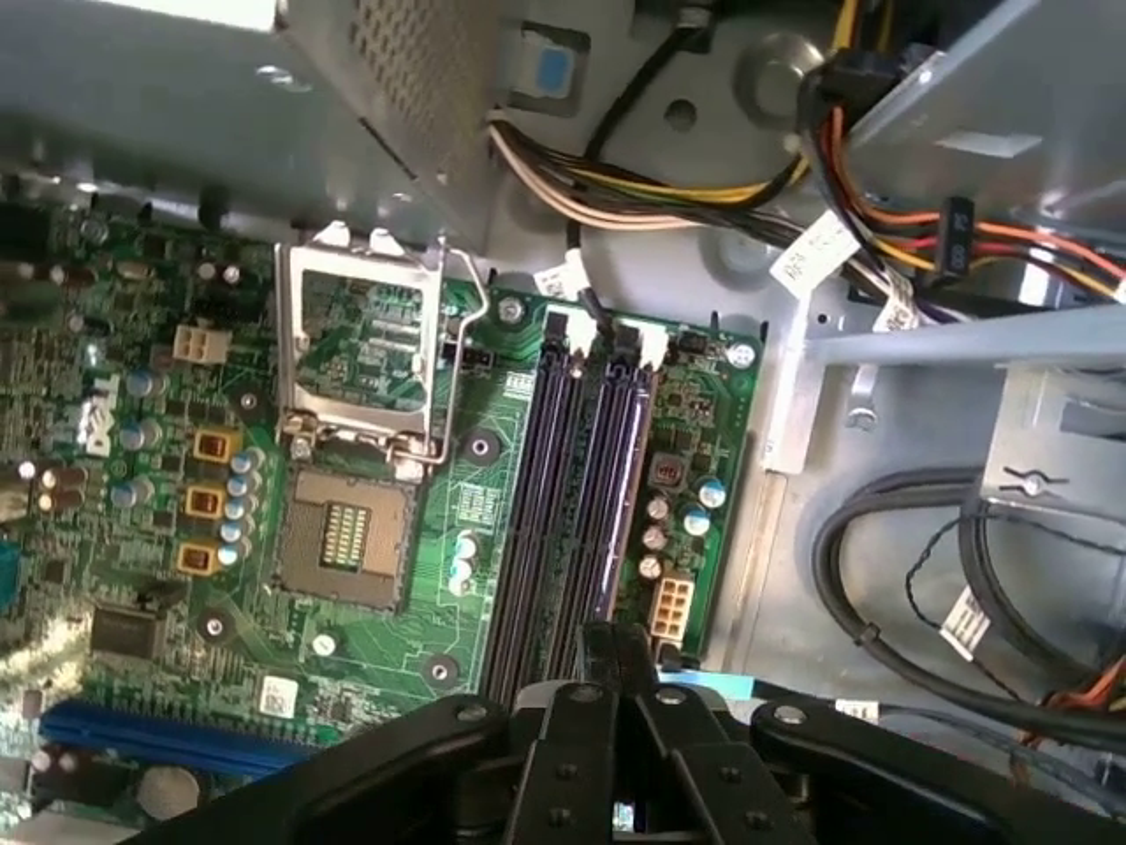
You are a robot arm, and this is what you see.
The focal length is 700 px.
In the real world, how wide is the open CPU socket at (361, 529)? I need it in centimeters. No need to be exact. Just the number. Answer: 4
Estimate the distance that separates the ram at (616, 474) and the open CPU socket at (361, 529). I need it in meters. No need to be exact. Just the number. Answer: 0.08
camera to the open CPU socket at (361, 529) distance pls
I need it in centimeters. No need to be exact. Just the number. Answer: 22
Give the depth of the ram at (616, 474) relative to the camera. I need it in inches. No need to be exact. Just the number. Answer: 8
